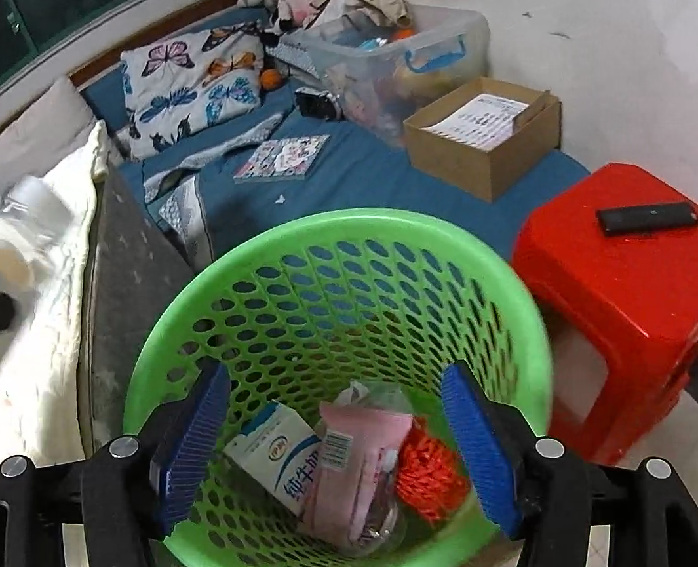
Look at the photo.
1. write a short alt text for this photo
a gripper held over a plastic basket with a few discarded items in it, in a cluttered room.
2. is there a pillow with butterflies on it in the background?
yes, there is
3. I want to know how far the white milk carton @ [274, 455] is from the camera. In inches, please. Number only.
11.5
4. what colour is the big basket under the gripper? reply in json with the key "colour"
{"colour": "green"}
